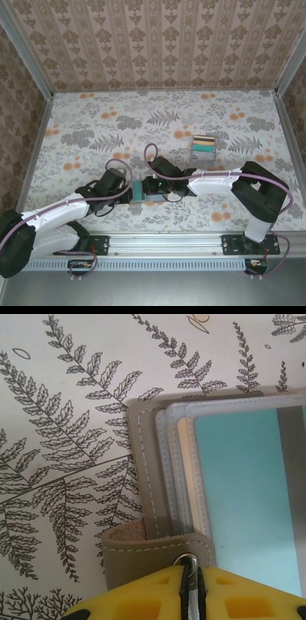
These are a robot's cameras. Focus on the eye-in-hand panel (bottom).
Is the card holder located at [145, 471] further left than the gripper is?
yes
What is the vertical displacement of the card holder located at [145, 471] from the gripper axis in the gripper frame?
It's 30 mm up.
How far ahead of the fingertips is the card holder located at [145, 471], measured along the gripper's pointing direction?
Still 23 mm.
